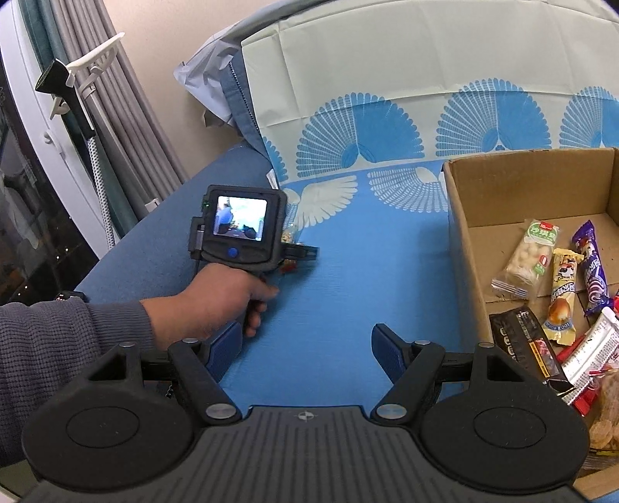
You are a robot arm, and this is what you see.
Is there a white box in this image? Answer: No
How much distance separates the camera from the green-white pack? Answer: Approximately 23.5 centimeters
How far does the camera sit from the cardboard box? Answer: Approximately 21.1 centimeters
Given point (217, 195) and point (285, 466), return the one closer to the camera. Answer: Point (285, 466)
